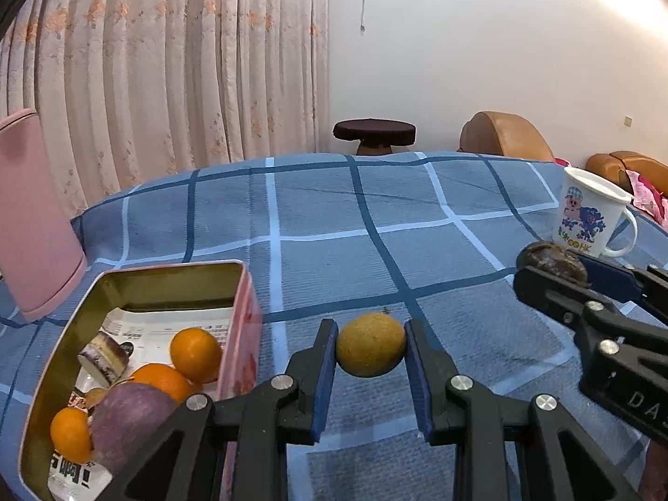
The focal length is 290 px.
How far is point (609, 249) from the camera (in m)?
0.27
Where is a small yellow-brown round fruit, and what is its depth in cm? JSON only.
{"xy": [371, 344], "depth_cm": 10.4}
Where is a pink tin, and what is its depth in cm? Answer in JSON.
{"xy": [242, 320], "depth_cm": 15.2}
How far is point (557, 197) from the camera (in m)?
0.39
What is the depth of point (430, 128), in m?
2.30
